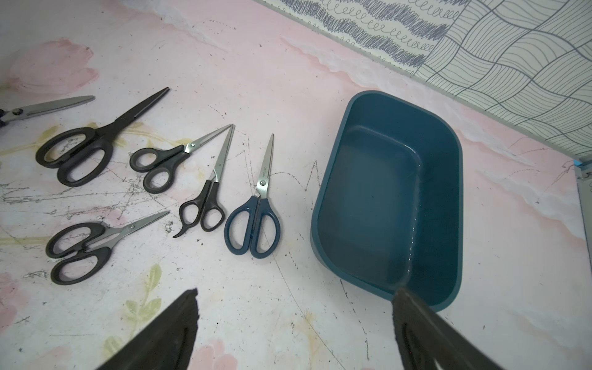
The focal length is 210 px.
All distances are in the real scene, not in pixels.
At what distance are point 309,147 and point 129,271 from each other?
267mm

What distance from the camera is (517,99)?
0.402 meters

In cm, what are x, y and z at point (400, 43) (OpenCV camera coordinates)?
(21.6, -25.9, 41.6)

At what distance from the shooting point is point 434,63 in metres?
0.416

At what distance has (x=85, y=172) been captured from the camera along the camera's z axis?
0.853 feet

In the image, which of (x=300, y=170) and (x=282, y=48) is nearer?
(x=300, y=170)

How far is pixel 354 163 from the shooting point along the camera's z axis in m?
0.319

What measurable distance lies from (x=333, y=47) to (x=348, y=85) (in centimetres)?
9.5

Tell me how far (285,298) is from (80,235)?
0.241 m

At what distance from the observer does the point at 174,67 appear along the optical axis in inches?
13.47

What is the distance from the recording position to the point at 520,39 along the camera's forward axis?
0.338 metres

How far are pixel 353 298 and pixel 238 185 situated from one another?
0.650ft

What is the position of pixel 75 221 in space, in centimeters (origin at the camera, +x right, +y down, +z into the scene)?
(-25.1, 4.3, 23.8)

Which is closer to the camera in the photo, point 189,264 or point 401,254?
point 189,264

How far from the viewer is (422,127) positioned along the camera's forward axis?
309 mm

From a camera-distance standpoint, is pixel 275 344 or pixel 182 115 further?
pixel 182 115

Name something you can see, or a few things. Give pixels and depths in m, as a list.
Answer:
- teal storage box (393, 198): 0.306 m

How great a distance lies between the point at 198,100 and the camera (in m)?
0.325
